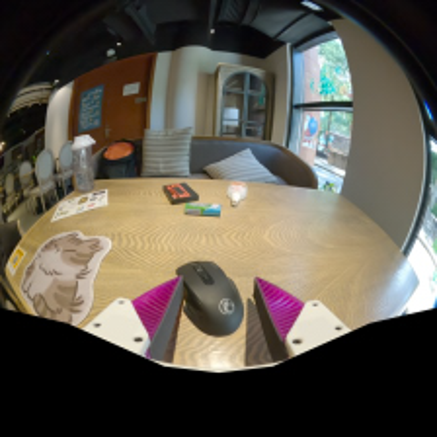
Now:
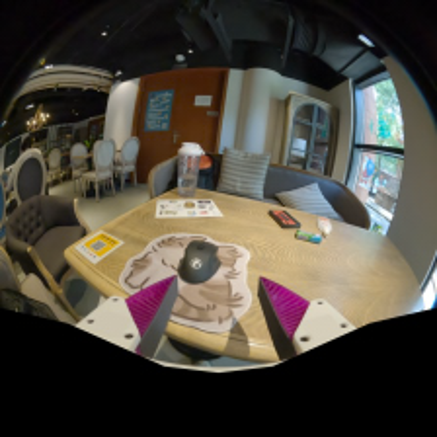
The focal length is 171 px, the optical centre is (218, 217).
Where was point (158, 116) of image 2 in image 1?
[90, 114]
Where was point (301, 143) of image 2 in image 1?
[233, 112]
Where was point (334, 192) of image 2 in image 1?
[270, 155]
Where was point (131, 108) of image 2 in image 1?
[66, 113]
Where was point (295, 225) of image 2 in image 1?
[191, 197]
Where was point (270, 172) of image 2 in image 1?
[194, 146]
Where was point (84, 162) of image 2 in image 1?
[30, 179]
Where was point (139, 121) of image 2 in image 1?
[73, 124]
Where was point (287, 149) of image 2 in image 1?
[219, 120]
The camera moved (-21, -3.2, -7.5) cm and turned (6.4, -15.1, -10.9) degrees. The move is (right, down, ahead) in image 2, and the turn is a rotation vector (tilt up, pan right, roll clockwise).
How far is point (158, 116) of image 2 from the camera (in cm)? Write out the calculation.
Same point in image 1: (90, 114)
Lens distortion: too large to triangulate
Depth by eye ≈ 276.3 cm
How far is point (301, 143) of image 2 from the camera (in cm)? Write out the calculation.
Same point in image 1: (233, 112)
Lens distortion: too large to triangulate
Depth by eye ≈ 213.5 cm
